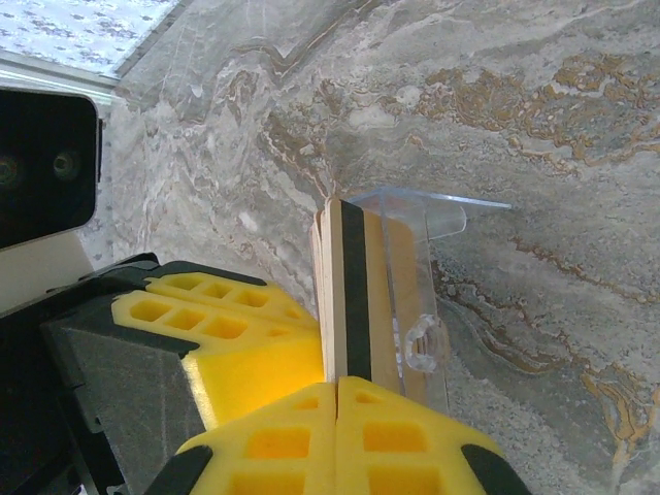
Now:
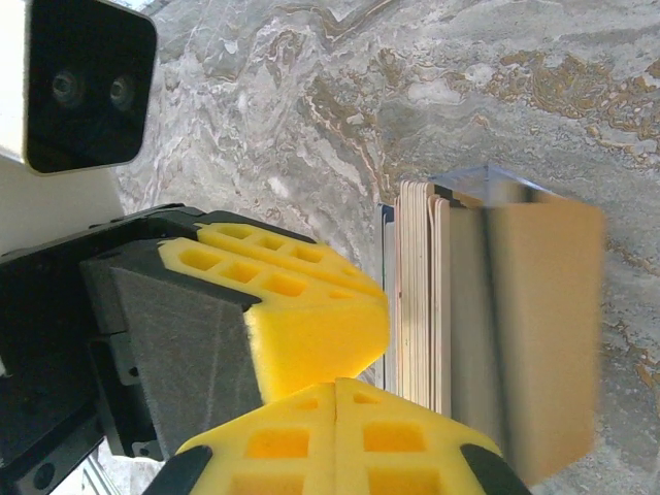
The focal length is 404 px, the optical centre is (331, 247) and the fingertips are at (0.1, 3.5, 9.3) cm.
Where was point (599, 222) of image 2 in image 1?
[530, 232]
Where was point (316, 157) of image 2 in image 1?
[277, 189]
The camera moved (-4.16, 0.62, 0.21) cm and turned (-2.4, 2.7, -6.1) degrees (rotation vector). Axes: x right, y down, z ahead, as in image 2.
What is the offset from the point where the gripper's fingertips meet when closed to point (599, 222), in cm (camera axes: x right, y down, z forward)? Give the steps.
Match in image 1: (530, 232)
Lens distortion: small
With the camera's turn undone = (530, 232) rotated by (2.4, -2.7, 6.1) degrees = (508, 235)
Shift in x = 508 - 599 = -91 px
Pixels from centre = 508 - 331 = 177 px
Depth = (focal length * move right - pixels from centre * move ahead) / shift = (404 * (-4.16) - 177 * 0.21) / (-91) = (-1680.64 - 37.17) / (-91) = -1717.81 / (-91) = 18.9 cm
Right of the camera: about 12.7 cm
Down from the camera: about -1.2 cm
From the fingertips = (right, down, depth) - fingertips = (12.7, -1.2, 18.9) - (0.1, 3.5, 9.3) = (12.6, -4.7, 9.6) cm
Between the fingers? no
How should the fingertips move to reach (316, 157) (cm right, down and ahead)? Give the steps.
Match in image 1: (277, 189)
Lens distortion: small
With the camera's turn undone = (277, 189) rotated by (2.4, -2.7, 6.1) degrees = (265, 165)
Shift in x = 265 - 316 = -51 px
Pixels from centre = 265 - 331 = -66 px
Depth = (focal length * move right - pixels from centre * move ahead) / shift = (404 * (-4.16) - (-66) * 0.21) / (-51) = (-1680.64 - (-13.86)) / (-51) = -1666.78 / (-51) = 32.7 cm
Right of the camera = (x - centre x) * depth / focal length = (316 - 331) * 32.7 / 404 = -1.2 cm
Down from the camera = (y - centre y) * depth / focal length = (157 - 247) * 32.7 / 404 = -7.3 cm
From the fingertips = (right, down, depth) - fingertips = (-1.2, -7.3, 32.7) - (0.1, 3.5, 9.3) = (-1.3, -10.8, 23.4) cm
Between the fingers? no
